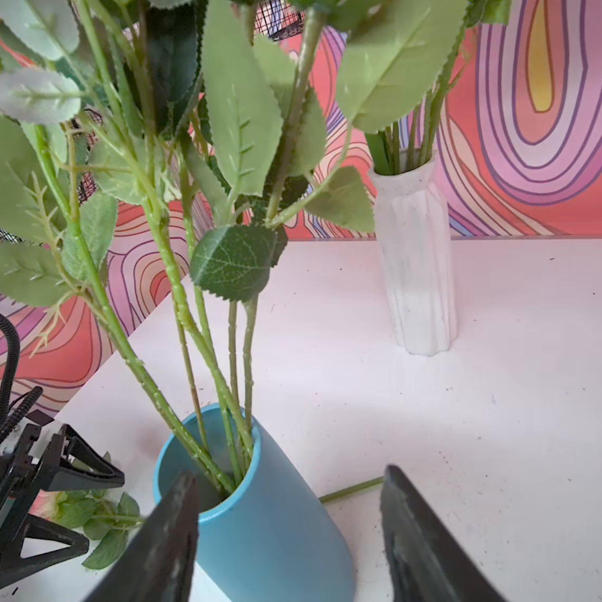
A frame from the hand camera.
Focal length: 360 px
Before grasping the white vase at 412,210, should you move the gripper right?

yep

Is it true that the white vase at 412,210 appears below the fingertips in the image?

nope

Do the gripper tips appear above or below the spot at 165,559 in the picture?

above

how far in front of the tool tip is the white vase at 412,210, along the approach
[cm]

30.4 centimeters

